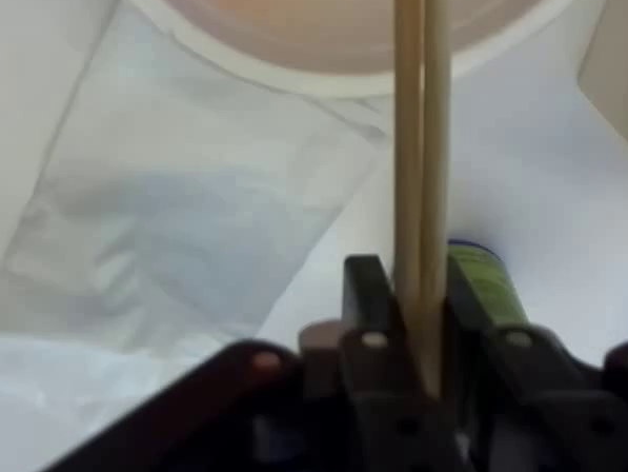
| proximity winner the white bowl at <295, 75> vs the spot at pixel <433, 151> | The spot at pixel <433, 151> |
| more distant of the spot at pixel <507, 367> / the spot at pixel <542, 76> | The spot at pixel <542, 76> |
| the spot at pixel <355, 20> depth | 0.225 m |
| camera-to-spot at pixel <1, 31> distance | 0.258 m |
